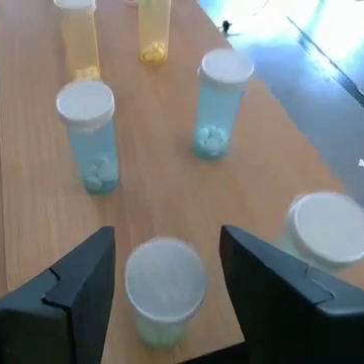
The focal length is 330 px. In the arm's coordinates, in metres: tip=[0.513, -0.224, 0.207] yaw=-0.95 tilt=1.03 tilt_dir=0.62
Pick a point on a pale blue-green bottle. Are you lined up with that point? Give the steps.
Pale blue-green bottle: at (165, 288)
Spot straight below the gripper: (174, 237)
Error right in the image: about -0.004 m
Error up in the image: about -0.018 m
Image right, in the arm's axes = (cos(yaw), sin(yaw)) = (cos(-0.95), sin(-0.95)) = (0.582, -0.813)
Image up, in the arm's axes = (-sin(yaw), cos(yaw)) = (0.813, 0.582)
Move = error right * image right + error up * image up = -0.004 * (0.582, -0.813) + (-0.018) * (0.813, 0.582) = (-0.017, -0.007) m
Goal = tip + move = (0.513, -0.224) + (-0.017, -0.007) = (0.496, -0.231) m
Distance to move = sqrt((-0.017)^2 + (-0.007)^2) = 0.018 m
Lined up (within 0.02 m)? 0.018 < 0.02, so yes
